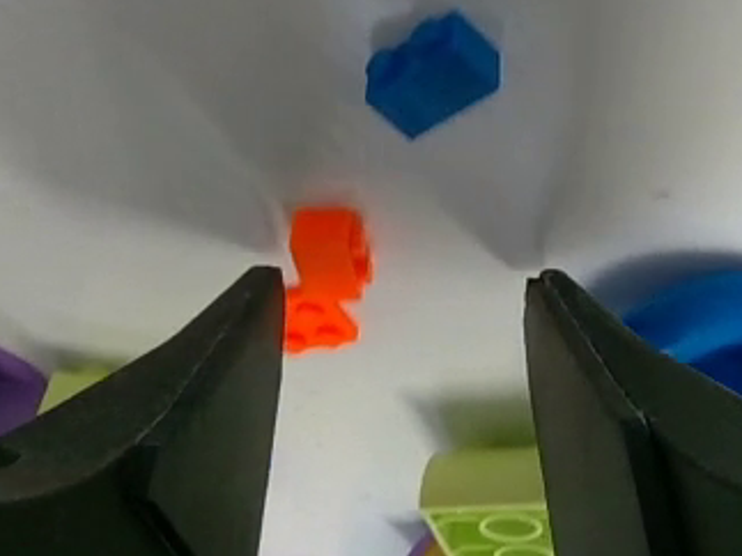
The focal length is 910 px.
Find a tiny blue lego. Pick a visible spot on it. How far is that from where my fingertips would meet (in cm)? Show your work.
Where the fingertips would meet: at (401, 285), depth ≈ 14.9 cm
Tiny blue lego: at (439, 72), depth ≈ 11.7 cm
Ahead = object depth - fingertip depth = 11.7 - 14.9 = -3.2 cm
Right of the fingertips ≈ 0.6 cm
Down from the fingertips ≈ -3.2 cm
Total distance = √(ahead² + right² + down²) = √((-3.2)² + 0.6² + (-3.2)²) = 4.6 cm
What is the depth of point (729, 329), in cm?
14.9
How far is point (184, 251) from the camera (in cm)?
15.9
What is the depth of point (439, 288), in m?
0.162
